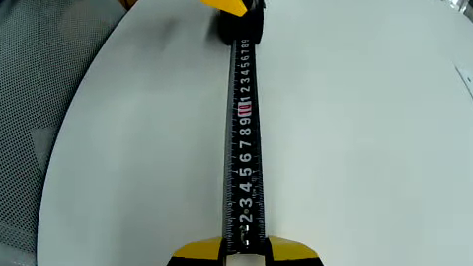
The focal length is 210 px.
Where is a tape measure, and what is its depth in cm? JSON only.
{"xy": [244, 206], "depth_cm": 11.8}
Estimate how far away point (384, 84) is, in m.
0.178
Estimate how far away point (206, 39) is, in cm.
22.3
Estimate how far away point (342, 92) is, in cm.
17.6
